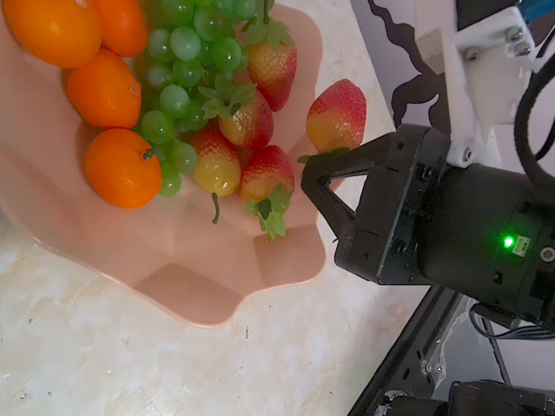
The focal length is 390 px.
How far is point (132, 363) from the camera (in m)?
0.24
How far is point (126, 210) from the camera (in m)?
0.23
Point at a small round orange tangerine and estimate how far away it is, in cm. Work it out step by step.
Location: (102, 87)
Edge pixels: (81, 114), (133, 76)
Size in pixels = sqrt((133 - 81)**2 + (114 - 76)**2) = 64 px
True size ~ 3.6 cm
Distance from the camera = focal length * true size / size in pixels = 390 * 3.6 / 64 = 21.9 cm
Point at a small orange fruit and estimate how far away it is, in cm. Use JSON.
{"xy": [48, 3], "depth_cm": 17.7}
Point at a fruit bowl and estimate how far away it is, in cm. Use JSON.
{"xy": [194, 266], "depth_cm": 24.6}
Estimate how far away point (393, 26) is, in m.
0.53
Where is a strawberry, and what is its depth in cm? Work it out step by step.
Location: (268, 174)
Edge pixels: (259, 223), (275, 145)
Size in pixels = sqrt((275 - 259)**2 + (223 - 145)**2) = 80 px
True size ~ 5.8 cm
Distance from the camera = focal length * true size / size in pixels = 390 * 5.8 / 80 = 28.3 cm
